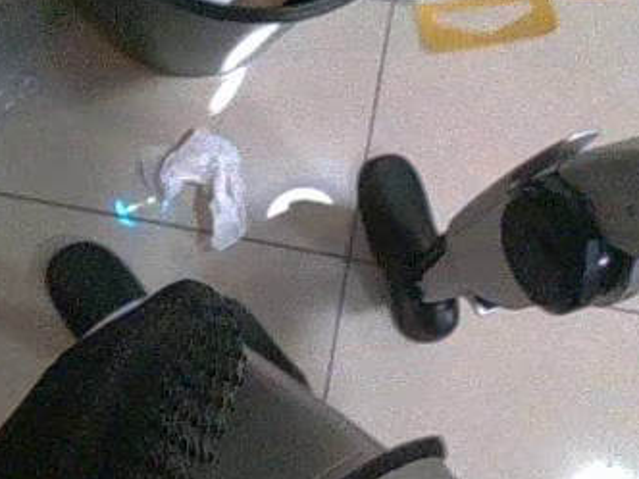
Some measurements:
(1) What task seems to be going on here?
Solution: Picking up litter from the floor
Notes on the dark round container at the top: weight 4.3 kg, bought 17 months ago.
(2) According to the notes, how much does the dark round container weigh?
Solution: The dark round container weighs 4.3 kg.
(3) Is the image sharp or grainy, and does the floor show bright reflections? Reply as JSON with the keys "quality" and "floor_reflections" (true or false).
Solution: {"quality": "grainy", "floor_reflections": true}
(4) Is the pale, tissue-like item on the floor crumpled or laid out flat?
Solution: Crumpled
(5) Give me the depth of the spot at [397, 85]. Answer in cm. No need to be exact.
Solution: 71 centimeters
